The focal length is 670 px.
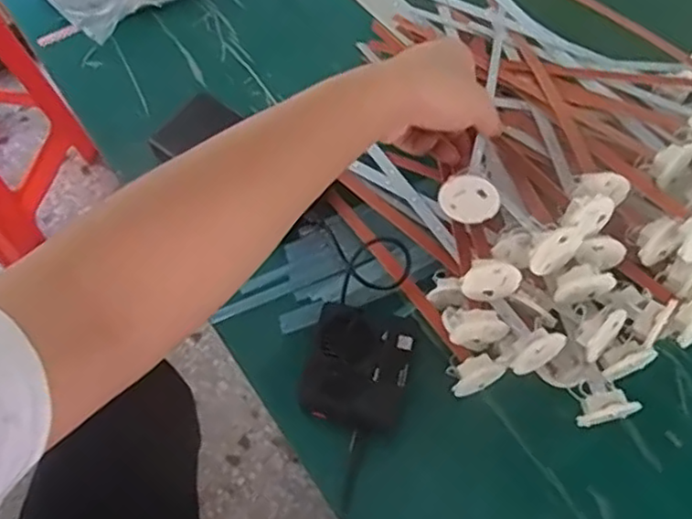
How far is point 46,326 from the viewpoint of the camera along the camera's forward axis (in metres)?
0.291

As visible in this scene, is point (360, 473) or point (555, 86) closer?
point (360, 473)

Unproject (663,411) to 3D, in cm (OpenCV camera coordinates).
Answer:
(21.9, 10.5, 47.5)

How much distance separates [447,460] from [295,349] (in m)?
0.137

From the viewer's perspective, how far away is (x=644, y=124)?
0.541 metres

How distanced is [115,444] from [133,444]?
1.9cm

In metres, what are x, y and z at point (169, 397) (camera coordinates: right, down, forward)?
(-0.187, 0.147, 0.707)

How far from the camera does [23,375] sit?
0.264 meters

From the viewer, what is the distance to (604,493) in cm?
44.9

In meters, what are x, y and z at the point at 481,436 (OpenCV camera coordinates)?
(0.093, 0.121, 0.465)

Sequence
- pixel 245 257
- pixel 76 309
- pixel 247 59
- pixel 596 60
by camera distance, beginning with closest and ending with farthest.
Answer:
pixel 76 309 < pixel 245 257 < pixel 596 60 < pixel 247 59

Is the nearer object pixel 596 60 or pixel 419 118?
pixel 419 118

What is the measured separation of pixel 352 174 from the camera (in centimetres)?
54.7

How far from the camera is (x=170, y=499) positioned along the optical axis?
705mm

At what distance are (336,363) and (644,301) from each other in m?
0.209

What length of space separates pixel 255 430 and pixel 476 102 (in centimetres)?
93.5

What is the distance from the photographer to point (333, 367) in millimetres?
451

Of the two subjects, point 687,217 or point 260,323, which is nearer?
point 687,217

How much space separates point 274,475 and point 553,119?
0.892 meters

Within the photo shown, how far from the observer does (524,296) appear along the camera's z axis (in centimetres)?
46.7

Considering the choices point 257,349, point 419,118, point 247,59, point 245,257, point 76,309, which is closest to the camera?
point 76,309

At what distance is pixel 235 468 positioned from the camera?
1.214 meters

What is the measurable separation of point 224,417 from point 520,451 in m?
0.890
